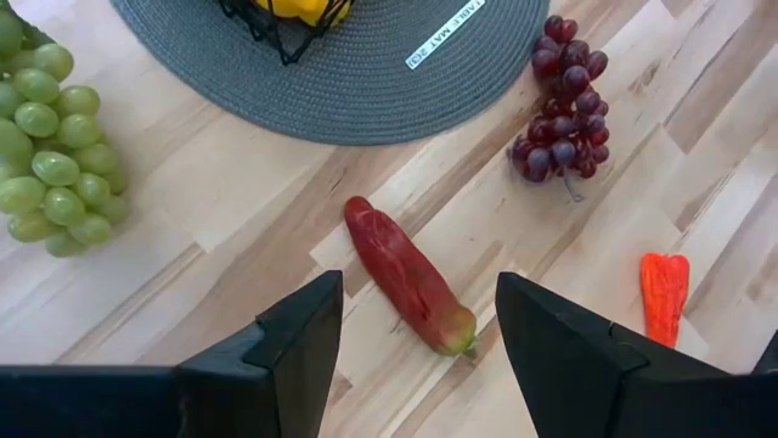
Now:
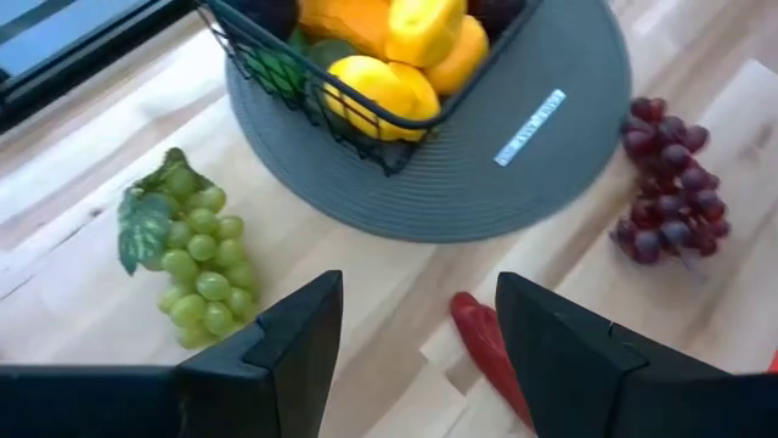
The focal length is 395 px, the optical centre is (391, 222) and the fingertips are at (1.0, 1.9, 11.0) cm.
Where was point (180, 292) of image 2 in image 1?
[7, 172]
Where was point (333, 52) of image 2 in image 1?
out of view
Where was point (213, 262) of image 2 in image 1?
[55, 140]
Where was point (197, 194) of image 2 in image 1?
[28, 50]
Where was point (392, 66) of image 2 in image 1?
out of view
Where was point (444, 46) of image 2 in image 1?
out of view
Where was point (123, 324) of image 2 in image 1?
out of view
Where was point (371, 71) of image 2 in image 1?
out of view
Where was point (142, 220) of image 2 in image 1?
out of view
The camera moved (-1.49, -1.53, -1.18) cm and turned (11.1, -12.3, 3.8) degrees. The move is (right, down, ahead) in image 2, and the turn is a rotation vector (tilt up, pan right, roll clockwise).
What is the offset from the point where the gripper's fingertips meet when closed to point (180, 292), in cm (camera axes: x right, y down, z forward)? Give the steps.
Match in image 1: (7, 172)
Lens distortion: small
Corrected for the turn = (7, 172) rotated by (-11.1, 12.3, -3.8) degrees = (145, 270)
Disparity in x = 145 − 180 = -35 px
Pixels from centre = 145 − 391 = -246 px
Depth = (focal length × move right − pixels from centre × move ahead) ÷ disparity = (395 × (-1.49) − (-246) × (-1.18)) ÷ (-35) = (-588.55 − 290.28) ÷ (-35) = -878.83 ÷ (-35) = 25.1 cm
Right of the camera ≈ -13.6 cm
Down from the camera ≈ 4.5 cm
Offset = (right, down, depth) − fingertips = (-13.6, 4.5, 25.1) − (1.0, 1.9, 11.0) = (-14.6, 2.6, 14.1) cm
Between the fingers? no
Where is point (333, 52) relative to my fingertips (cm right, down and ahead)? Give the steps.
Match in image 1: out of view, so can't triangulate
Depth ≈ 29.6 cm
Right of the camera = (x − centre x) × depth ÷ focal length = (333 − 391) × 29.6 ÷ 395 = -4.3 cm
Down from the camera = (y − centre y) × depth ÷ focal length = (52 − 222) × 29.6 ÷ 395 = -12.7 cm
Offset = (right, down, depth) − fingertips = (-4.3, -12.7, 29.6) − (1.0, 1.9, 11.0) = (-5.3, -14.6, 18.6) cm
Between the fingers? no
